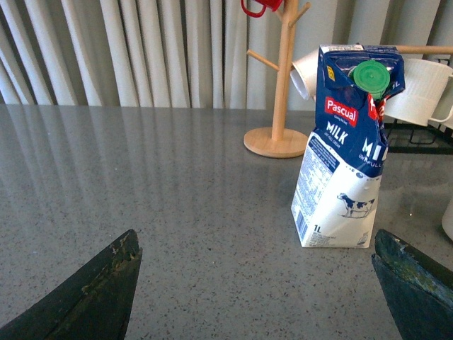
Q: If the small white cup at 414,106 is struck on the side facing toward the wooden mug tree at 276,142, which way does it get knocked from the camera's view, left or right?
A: Right
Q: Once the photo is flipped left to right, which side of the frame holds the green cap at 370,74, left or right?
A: Left
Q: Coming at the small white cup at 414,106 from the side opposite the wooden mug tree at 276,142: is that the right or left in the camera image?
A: Right
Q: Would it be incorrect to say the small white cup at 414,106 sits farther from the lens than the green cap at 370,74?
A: No
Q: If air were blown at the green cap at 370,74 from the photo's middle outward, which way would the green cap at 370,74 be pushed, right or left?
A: Right
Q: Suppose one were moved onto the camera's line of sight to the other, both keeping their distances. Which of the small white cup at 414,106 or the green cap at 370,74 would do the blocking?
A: The green cap
